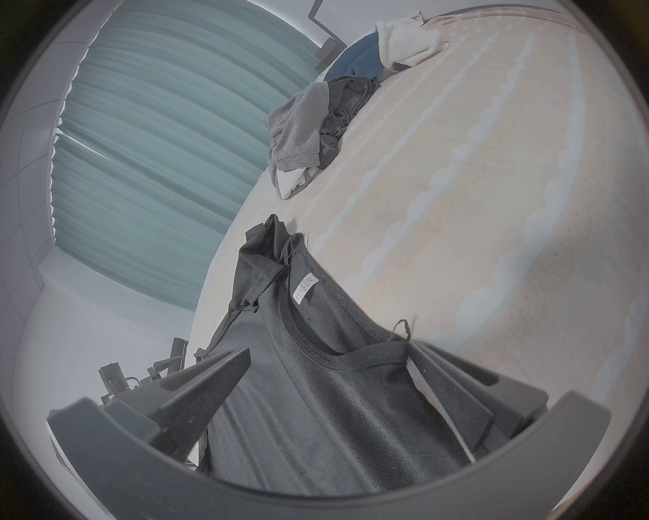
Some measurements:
In this image, is the point at <277, 245> over 400 mm away from the camera? Answer yes or no. Answer: no
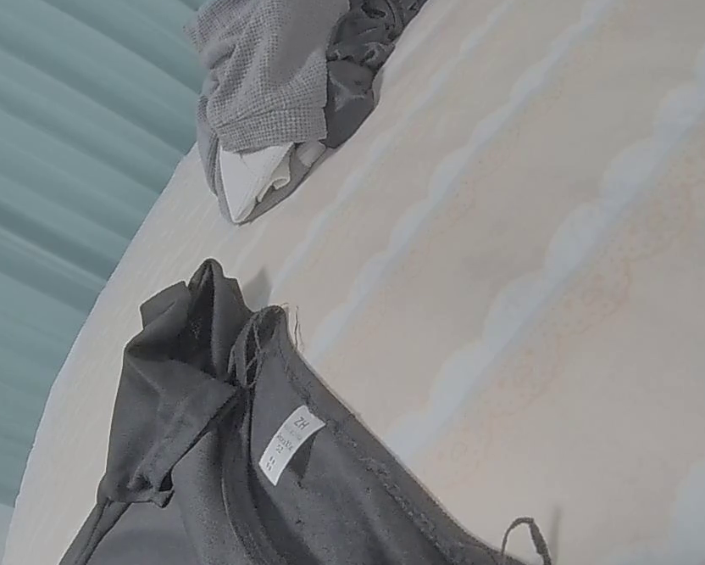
In this image, is the point at <19, 480> over 4000 mm away from the camera? Answer yes or no. Answer: no
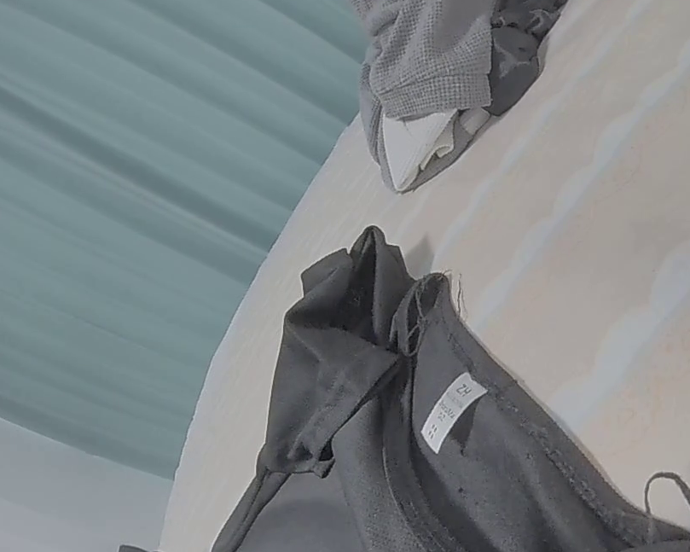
In this image, is the point at <368, 392> over 400 mm away from the camera? Answer yes or no. Answer: no
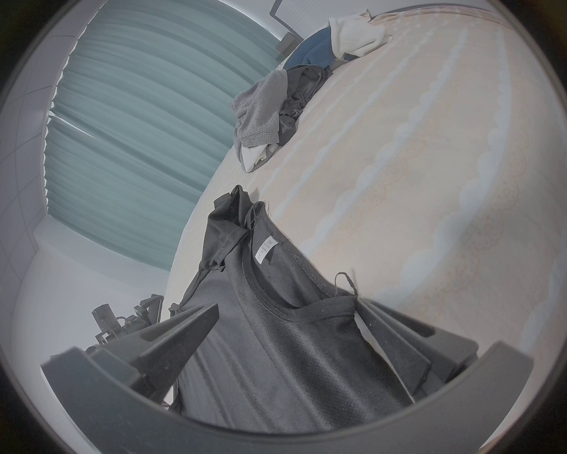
In this image, is the point at <266, 240> over 400 mm away from the camera? Answer yes or no. Answer: no
